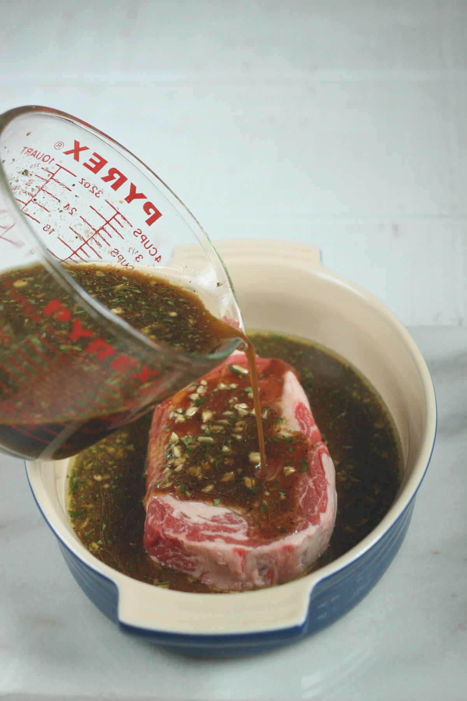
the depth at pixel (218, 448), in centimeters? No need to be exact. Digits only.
58

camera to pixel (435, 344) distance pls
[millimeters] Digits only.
698

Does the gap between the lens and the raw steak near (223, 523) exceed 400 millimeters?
yep

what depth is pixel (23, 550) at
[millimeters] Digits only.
598

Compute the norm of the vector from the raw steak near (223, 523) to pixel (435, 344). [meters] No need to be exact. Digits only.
0.23

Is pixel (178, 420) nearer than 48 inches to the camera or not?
yep

